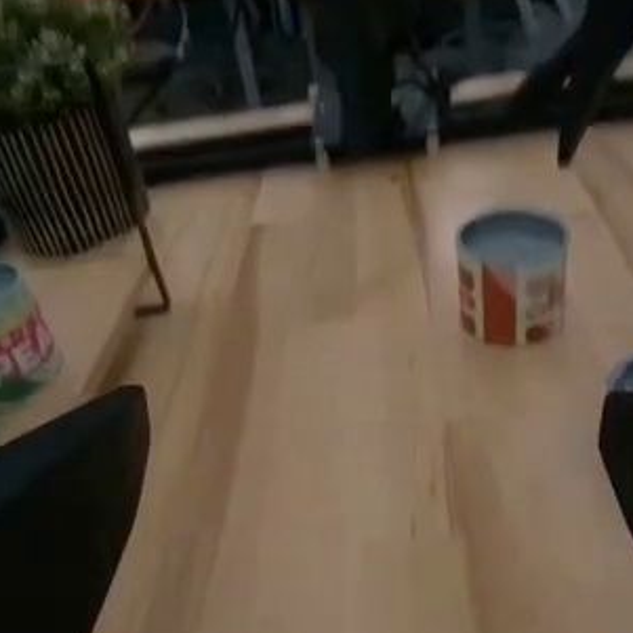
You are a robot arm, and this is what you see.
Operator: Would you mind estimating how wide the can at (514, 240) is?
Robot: 58 mm.
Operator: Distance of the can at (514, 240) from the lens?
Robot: 401 mm.
